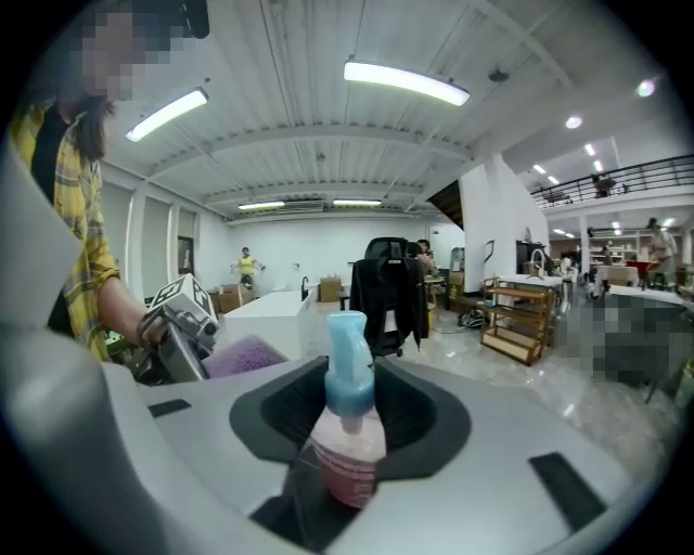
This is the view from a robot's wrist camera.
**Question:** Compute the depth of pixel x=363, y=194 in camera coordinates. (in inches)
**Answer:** 159 inches

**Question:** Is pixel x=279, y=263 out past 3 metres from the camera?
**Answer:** yes

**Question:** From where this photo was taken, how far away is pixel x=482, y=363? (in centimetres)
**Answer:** 126 centimetres

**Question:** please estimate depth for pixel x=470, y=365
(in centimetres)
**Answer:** 128 centimetres

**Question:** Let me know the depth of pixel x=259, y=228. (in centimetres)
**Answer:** 481 centimetres

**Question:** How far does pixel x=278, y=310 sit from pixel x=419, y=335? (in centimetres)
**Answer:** 131 centimetres

